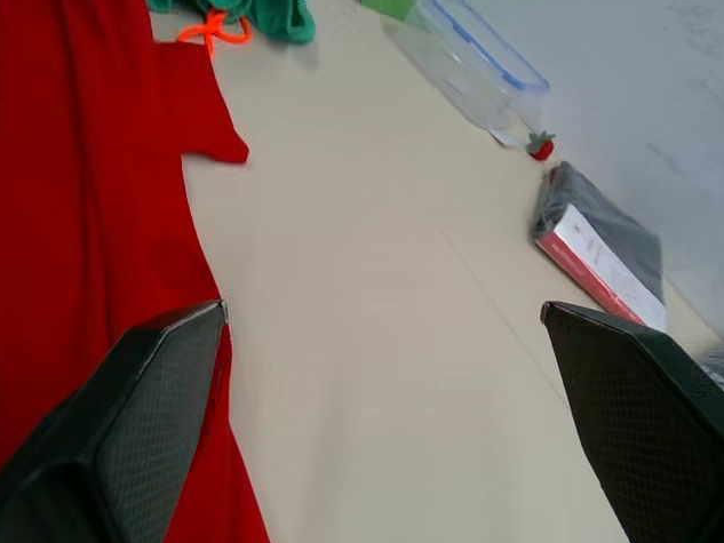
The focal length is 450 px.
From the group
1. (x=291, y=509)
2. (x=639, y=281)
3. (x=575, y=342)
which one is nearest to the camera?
(x=575, y=342)

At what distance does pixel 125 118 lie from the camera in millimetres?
253

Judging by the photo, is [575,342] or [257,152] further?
[257,152]

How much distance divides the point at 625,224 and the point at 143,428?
0.599 m

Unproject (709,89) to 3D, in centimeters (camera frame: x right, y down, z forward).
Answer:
(43.8, -22.9, 55.5)

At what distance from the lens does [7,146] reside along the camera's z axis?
20.5 centimetres

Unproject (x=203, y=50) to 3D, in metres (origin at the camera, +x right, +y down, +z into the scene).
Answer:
(-0.124, -0.172, 0.345)

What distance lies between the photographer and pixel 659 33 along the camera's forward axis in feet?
1.901

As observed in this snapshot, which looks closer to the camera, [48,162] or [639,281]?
[48,162]

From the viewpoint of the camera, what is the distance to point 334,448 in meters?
0.201

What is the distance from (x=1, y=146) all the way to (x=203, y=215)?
0.307ft

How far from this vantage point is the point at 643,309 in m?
0.458

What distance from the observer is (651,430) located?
0.218ft

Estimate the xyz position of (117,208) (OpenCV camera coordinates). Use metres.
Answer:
(-0.117, -0.030, 0.212)

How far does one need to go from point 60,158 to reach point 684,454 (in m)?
0.259

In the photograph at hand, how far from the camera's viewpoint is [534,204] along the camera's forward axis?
0.520 meters

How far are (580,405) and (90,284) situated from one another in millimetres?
185

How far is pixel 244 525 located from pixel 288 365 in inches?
2.83

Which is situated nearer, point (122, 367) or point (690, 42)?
point (122, 367)

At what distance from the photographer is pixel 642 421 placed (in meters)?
0.068

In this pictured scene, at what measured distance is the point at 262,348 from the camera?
21.4 centimetres

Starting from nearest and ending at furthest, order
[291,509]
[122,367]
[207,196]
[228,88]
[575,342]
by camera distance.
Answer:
[122,367], [575,342], [291,509], [207,196], [228,88]

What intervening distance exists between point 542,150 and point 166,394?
653 millimetres
